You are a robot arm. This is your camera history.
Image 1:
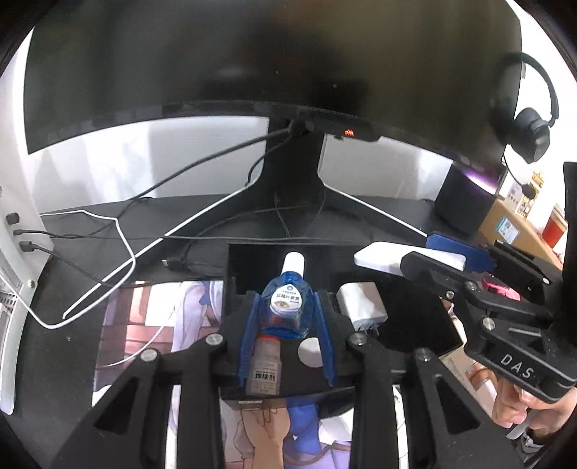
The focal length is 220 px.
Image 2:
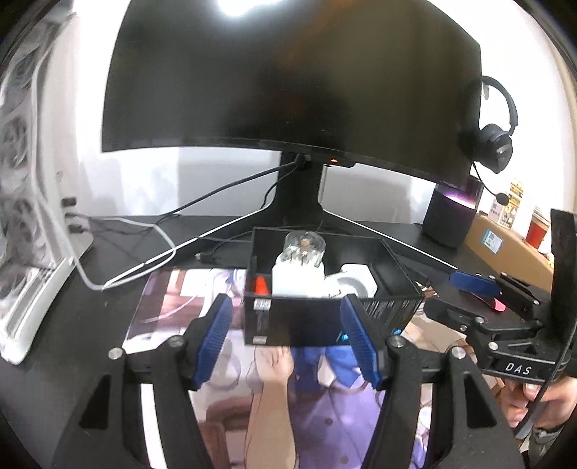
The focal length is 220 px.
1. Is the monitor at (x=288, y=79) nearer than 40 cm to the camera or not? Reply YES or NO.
YES
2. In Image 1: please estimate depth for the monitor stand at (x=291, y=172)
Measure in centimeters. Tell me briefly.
33.6 cm.
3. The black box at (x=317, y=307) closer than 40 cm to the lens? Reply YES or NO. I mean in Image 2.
YES
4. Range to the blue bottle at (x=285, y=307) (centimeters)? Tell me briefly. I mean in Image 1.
10.6 cm from the camera.
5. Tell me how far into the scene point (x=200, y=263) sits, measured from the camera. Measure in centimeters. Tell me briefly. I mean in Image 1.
Close to 24.2 cm.
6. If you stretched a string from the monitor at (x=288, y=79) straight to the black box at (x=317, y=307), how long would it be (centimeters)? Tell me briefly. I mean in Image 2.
Looks like 23.9 cm.
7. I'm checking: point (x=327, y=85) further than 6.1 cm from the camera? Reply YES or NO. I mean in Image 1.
YES
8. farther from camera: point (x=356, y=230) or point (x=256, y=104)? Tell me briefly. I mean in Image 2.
Point (x=356, y=230) is deeper.
